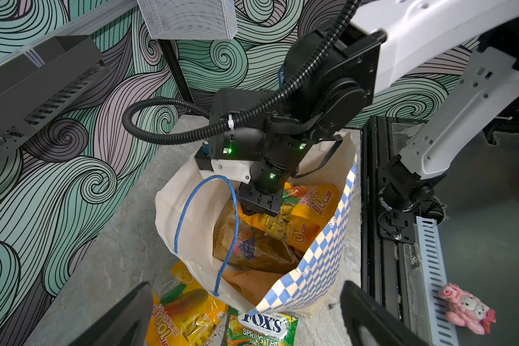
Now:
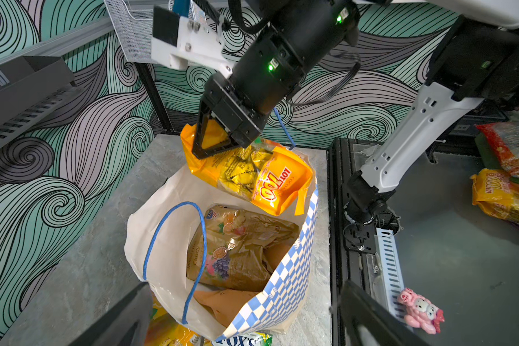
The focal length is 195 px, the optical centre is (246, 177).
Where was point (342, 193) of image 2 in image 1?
[377, 177]
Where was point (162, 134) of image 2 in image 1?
[186, 115]
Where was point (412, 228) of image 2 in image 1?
[461, 218]
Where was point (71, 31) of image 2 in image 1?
[98, 8]
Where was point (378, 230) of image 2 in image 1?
[419, 219]
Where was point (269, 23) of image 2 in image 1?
out of view
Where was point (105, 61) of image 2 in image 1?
[130, 39]
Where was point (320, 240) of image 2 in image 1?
[350, 227]
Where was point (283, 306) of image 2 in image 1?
[314, 293]
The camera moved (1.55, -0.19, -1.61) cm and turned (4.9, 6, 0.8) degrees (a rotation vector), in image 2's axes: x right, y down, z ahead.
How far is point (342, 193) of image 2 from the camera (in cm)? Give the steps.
In image 1: (377, 177)
Lens distortion: small
With the camera's turn undone = (377, 177) rotated by (-4.9, -6, -0.8) degrees = (350, 192)
Parallax in x = 350 - 342 = 8 px, too small to triangulate
Depth: about 58.4 cm
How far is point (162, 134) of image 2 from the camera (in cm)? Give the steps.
In image 1: (186, 115)
Lens distortion: small
With the camera's turn undone = (186, 115) rotated by (-4.9, -6, -0.8) degrees = (164, 132)
Parallax in x = 164 - 162 = 2 px, too small to triangulate
Depth: about 85.8 cm
